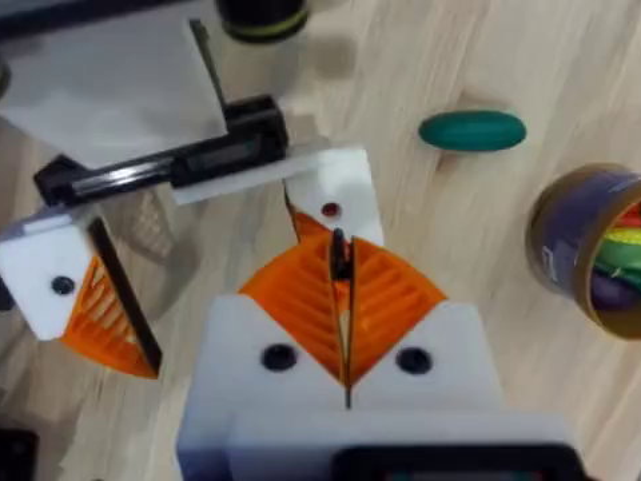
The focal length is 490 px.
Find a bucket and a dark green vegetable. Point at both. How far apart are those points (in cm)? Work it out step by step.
Bucket: pixel (629, 247), depth ~ 38.9 cm
Dark green vegetable: pixel (473, 130), depth ~ 39.8 cm
Difference in the image plane ~ 15.5 cm
Depth difference = 39.8 - 38.9 = 0.9 cm
Total distance = sqrt(difference in the image plane**2 + depth difference**2) = sqrt(15.5**2 + 0.9**2) = 15.5 cm
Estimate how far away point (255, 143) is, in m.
0.203
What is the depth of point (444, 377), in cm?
12.9
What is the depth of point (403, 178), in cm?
43.1
